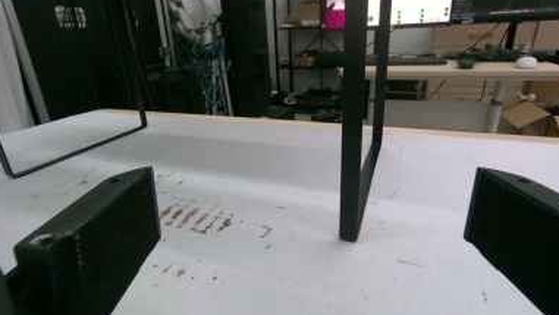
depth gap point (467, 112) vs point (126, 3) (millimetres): 288
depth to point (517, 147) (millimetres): 362
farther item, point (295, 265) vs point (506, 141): point (506, 141)
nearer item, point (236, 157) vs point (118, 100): point (236, 157)
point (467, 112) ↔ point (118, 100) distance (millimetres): 2049
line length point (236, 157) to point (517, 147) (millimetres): 323
